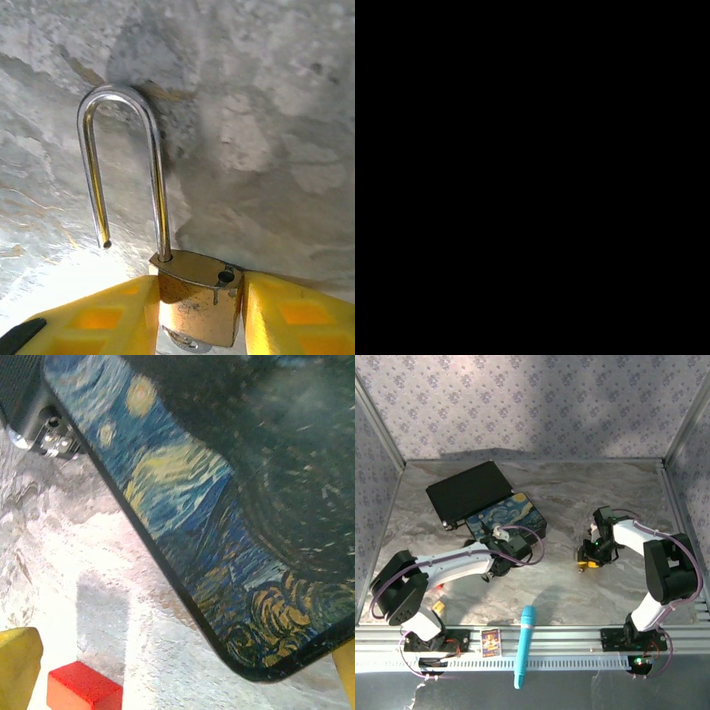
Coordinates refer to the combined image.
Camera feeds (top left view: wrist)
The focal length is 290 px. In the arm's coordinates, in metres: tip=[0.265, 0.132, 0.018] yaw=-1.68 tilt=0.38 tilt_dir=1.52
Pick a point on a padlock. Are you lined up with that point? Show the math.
Padlock: pixel (196, 299)
Where the gripper would land: (201, 287)
Gap right in the image ~ 0.000 m
Gap up in the image ~ 0.001 m
Image right, in the arm's axes = (cos(yaw), sin(yaw)) = (cos(-1.68), sin(-1.68)) = (-0.109, -0.994)
Image up, in the arm's axes = (-sin(yaw), cos(yaw)) = (0.994, -0.109)
Move = gap right * image right + gap up * image up = 0.000 * (-0.109, -0.994) + 0.001 * (0.994, -0.109) = (0.001, 0.000) m
New position = tip + move = (0.265, 0.132) + (0.001, 0.000) = (0.266, 0.132) m
Length of the move = sqrt(0.001**2 + 0.000**2) = 0.001 m
Lined up (within 0.02 m)? 0.001 < 0.02, so yes
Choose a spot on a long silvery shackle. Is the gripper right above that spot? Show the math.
Long silvery shackle: pixel (154, 185)
Where the gripper would land: (201, 287)
Gap right in the image ~ -0.014 m
Gap up in the image ~ 0.035 m
Image right, in the arm's axes = (cos(yaw), sin(yaw)) = (cos(-1.68), sin(-1.68)) = (-0.109, -0.994)
Image up, in the arm's axes = (-sin(yaw), cos(yaw)) = (0.994, -0.109)
Move = gap right * image right + gap up * image up = -0.014 * (-0.109, -0.994) + 0.035 * (0.994, -0.109) = (0.036, 0.010) m
New position = tip + move = (0.265, 0.132) + (0.036, 0.010) = (0.301, 0.142) m
Length of the move = sqrt(0.036**2 + 0.010**2) = 0.037 m
Lined up (within 0.02 m)? 0.037 >= 0.02, so no
